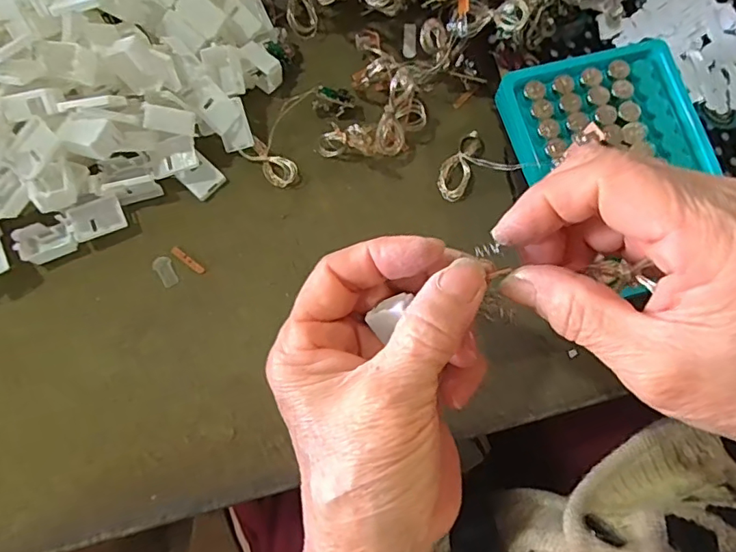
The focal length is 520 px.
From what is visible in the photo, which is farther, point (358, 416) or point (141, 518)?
point (141, 518)

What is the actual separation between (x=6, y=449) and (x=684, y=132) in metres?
0.387

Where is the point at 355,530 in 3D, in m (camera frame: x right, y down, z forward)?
(-0.004, 0.084, 0.170)

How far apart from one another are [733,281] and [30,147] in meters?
0.298

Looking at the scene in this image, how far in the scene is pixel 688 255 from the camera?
14.1 cm

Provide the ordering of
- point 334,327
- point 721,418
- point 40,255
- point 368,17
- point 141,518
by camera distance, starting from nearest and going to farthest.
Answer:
point 721,418
point 334,327
point 141,518
point 40,255
point 368,17

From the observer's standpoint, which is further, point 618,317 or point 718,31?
point 718,31

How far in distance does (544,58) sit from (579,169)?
18.2cm

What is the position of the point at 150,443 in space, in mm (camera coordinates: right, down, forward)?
(-110, 84, 261)

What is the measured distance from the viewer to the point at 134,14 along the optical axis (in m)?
0.283

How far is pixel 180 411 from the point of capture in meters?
0.265

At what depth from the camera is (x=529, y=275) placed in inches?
7.15

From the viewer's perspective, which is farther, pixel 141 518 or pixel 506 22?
pixel 506 22

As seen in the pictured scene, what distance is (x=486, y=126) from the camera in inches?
11.86

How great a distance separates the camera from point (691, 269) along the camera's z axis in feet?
0.465

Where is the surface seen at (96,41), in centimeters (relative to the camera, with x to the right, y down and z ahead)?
(-13.9, -12.0, 26.5)

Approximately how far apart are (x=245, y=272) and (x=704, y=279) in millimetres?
211

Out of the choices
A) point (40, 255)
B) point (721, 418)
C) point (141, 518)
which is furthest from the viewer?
point (40, 255)

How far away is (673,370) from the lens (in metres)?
0.155

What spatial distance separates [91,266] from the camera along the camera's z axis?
284mm

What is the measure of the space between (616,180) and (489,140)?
156mm

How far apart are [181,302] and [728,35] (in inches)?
13.93

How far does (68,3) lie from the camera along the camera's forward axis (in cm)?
24.8
